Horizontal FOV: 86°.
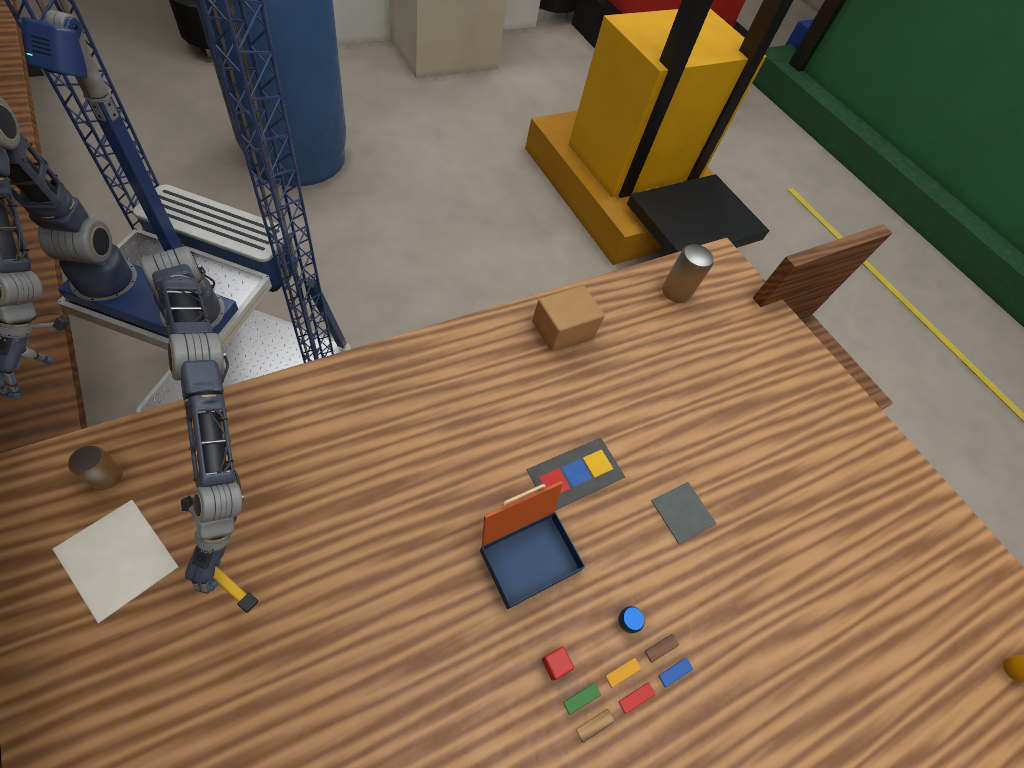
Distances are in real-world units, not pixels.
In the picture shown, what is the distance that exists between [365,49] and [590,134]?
196.5cm

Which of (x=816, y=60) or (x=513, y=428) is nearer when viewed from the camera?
(x=513, y=428)

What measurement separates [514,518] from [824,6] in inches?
185.92

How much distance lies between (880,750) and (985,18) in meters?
4.200

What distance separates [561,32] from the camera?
178.32 inches

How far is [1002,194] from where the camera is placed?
3.522 metres

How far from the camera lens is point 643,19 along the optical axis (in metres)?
2.790

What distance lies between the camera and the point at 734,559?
4.988 ft

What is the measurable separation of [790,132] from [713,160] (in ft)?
2.979

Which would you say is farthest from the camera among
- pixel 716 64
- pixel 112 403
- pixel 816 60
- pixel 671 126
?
pixel 816 60

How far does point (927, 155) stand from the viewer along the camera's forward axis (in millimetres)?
3819

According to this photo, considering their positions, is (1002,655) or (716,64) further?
(716,64)

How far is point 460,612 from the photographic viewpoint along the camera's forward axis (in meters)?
1.335

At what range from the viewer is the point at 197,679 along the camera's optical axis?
1.180 metres

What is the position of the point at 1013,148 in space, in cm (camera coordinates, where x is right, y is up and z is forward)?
(312.1, 146.6, 340.3)

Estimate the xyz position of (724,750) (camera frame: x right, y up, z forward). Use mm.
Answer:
(494, -851, 1270)

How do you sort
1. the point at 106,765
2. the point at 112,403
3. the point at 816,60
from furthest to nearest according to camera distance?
the point at 816,60
the point at 112,403
the point at 106,765

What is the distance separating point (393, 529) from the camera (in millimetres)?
1413

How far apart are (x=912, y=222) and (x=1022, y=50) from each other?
1.057 m

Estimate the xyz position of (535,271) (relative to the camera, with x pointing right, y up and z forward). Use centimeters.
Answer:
(13.1, 62.8, 305.4)

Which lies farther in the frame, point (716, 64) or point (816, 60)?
point (816, 60)

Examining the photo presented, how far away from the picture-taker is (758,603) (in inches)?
57.71

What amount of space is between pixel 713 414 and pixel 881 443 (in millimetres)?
587
